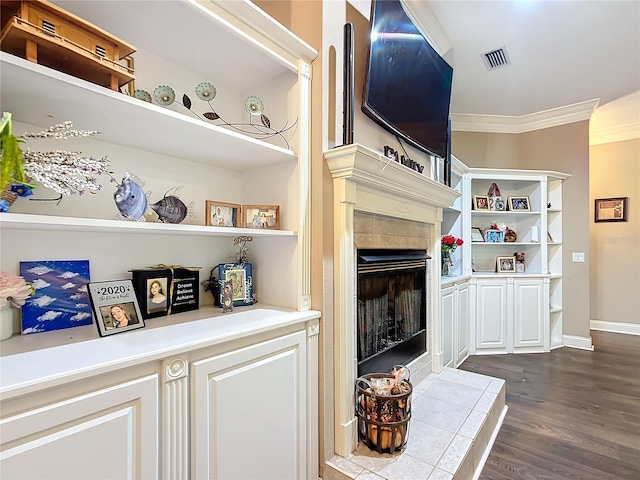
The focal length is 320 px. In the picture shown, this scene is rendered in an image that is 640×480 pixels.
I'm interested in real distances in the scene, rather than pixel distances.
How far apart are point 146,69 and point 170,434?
4.54 feet

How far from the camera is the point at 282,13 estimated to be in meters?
1.70

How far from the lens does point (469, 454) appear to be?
1649 mm

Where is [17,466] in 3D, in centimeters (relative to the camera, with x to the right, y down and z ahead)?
(-67, 50, 72)

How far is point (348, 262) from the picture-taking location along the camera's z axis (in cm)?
159

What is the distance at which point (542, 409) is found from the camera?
2508mm

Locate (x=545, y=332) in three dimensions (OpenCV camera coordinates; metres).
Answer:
(2.72, 1.12, 3.91)

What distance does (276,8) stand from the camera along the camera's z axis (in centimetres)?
172

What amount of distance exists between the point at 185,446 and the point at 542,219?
4.46 meters

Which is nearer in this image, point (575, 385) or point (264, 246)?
point (264, 246)

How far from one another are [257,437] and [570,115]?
504 cm

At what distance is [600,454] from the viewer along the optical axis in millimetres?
1983

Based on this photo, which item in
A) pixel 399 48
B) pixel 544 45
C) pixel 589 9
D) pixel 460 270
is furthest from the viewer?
pixel 460 270

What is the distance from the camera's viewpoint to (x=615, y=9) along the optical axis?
2.45 metres

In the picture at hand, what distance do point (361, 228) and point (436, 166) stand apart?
4.93ft

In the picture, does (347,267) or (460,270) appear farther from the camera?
(460,270)

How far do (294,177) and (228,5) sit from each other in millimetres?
697

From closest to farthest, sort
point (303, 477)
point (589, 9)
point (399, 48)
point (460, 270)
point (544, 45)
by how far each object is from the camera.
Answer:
1. point (303, 477)
2. point (399, 48)
3. point (589, 9)
4. point (544, 45)
5. point (460, 270)

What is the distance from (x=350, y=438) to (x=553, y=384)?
2.45 meters

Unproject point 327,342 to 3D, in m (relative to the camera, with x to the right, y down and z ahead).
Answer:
(0.04, 0.49, 1.53)

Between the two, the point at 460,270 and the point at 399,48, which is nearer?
the point at 399,48

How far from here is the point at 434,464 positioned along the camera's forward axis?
1514mm

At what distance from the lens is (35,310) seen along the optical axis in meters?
1.04
